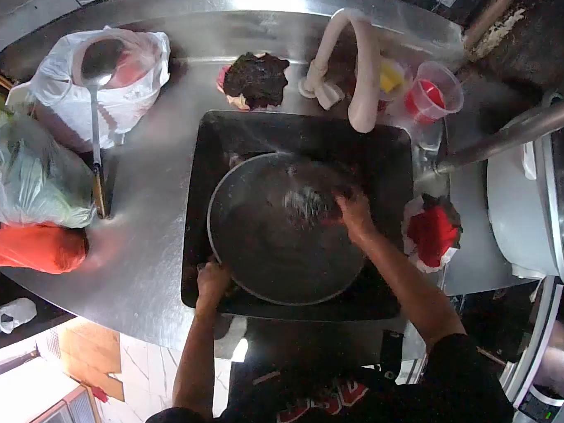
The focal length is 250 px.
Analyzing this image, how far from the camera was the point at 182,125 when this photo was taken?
0.47 m

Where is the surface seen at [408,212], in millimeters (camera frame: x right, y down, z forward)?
(261, 6, 473)

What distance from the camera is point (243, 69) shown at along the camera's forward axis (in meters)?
0.47

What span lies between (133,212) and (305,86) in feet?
1.45

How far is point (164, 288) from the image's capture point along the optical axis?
1.490ft

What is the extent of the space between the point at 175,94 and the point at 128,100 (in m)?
0.13

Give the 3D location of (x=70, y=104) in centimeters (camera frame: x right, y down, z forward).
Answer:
(-40.2, -20.2, 32.6)

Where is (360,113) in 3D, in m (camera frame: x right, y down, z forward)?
(0.081, -0.096, 0.231)

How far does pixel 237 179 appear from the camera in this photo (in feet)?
2.39

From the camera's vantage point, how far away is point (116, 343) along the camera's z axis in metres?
1.15

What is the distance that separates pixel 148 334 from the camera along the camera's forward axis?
0.44 metres

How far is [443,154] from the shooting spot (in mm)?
482

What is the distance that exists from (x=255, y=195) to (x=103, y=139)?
45.4 cm

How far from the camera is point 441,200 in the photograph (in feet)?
1.56

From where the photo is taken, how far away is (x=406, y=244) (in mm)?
469
